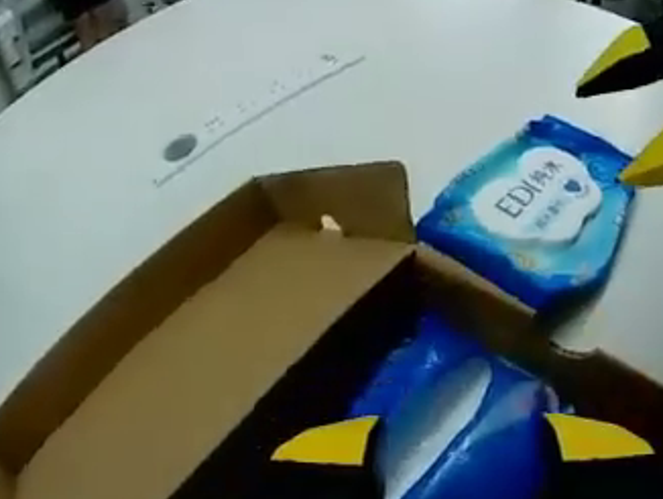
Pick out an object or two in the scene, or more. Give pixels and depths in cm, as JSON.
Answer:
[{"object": "open shoe box", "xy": [145, 418], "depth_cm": 19.3}, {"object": "table", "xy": [206, 72], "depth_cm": 53.6}]

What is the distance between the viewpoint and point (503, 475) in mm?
152

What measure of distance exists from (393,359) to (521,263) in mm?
102

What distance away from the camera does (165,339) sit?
0.841 feet

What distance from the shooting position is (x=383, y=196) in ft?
0.66

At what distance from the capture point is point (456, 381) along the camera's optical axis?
17.6 centimetres

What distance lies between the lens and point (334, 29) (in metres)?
0.56

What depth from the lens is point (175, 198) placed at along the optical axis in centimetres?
37.9

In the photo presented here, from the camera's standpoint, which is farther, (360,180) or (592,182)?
(592,182)

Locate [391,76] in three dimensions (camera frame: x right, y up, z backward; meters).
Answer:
(0.060, 0.194, -0.455)

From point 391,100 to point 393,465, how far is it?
1.171 feet

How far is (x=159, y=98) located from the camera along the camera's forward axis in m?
0.51

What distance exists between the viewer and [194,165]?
0.41 m

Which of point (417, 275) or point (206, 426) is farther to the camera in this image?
point (417, 275)

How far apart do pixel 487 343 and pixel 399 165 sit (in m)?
0.09

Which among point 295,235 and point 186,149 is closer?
point 295,235

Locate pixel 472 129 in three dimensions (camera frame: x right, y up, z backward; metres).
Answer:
(0.129, 0.113, -0.376)

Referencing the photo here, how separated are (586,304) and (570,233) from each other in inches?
1.97
